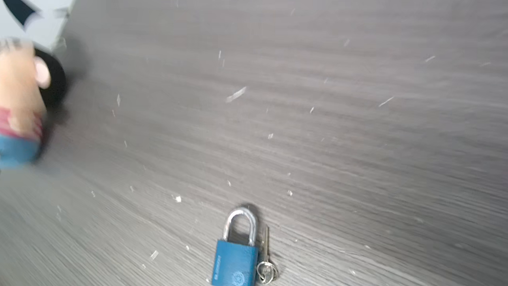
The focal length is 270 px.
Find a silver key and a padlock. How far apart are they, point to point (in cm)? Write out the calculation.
Silver key: at (265, 268), depth ≈ 21.7 cm
Padlock: at (234, 274), depth ≈ 21.3 cm
Gap in the image plane ≈ 2.6 cm
Depth gap = 21.7 - 21.3 = 0.4 cm
Straight-line distance = √(gap in the image plane² + depth gap²) = √(2.6² + 0.4²) = 2.6 cm
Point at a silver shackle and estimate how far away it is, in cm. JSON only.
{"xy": [242, 210], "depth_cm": 22.9}
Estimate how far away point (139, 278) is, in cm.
27.2
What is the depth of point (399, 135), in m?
0.198
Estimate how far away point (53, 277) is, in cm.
33.1
